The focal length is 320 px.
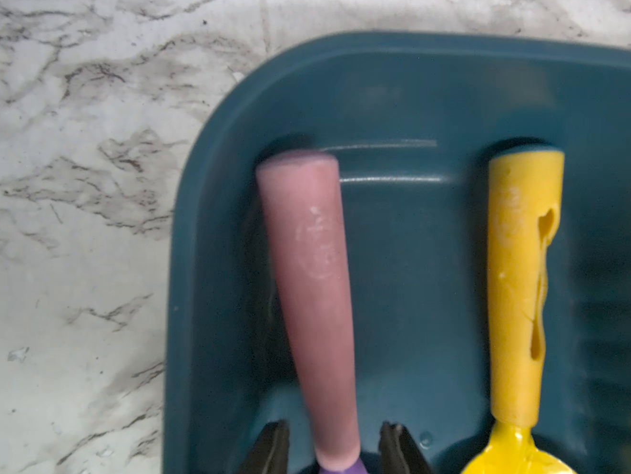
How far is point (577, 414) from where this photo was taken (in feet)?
0.424

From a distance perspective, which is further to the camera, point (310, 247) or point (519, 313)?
point (519, 313)

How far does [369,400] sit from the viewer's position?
13.1 centimetres

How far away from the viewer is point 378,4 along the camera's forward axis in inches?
6.34

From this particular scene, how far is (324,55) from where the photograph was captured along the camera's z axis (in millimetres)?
84

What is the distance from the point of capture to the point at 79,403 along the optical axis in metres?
0.131

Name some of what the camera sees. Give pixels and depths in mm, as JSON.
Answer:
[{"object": "yellow shovel", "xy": [519, 287], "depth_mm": 116}, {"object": "purple shovel", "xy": [316, 287], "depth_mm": 94}, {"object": "storage box", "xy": [415, 89], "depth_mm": 98}]

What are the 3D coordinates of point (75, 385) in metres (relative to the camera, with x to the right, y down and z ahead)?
(-0.097, 0.056, 0.132)

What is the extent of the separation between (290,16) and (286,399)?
6.37 inches

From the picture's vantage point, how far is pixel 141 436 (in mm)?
130

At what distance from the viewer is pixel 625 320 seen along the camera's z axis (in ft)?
0.385

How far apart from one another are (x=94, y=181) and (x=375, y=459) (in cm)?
16.2

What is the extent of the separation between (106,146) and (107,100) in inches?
0.77

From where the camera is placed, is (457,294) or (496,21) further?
(496,21)

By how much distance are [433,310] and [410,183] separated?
53 mm

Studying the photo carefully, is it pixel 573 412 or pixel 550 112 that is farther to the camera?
pixel 573 412

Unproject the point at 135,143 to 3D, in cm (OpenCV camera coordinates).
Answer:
(-7.8, -3.7, 14.7)

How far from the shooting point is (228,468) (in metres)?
0.096
